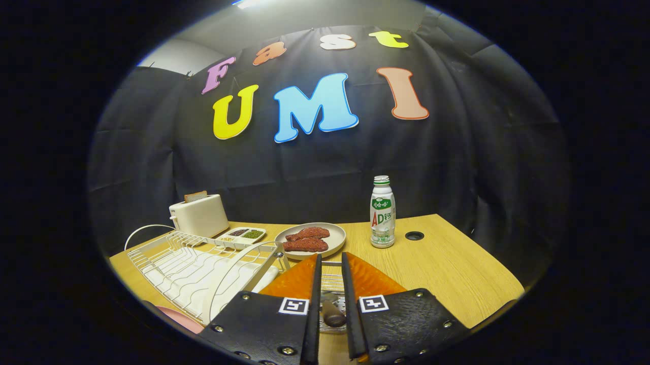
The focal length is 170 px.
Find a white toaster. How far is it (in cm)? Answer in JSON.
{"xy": [199, 215], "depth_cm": 43.3}
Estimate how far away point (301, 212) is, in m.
0.649
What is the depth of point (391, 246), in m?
0.387
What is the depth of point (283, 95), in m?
0.586
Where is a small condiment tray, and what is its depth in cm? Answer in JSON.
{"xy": [240, 235], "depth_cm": 48.8}
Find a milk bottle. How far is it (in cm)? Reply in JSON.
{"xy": [382, 212], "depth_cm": 36.6}
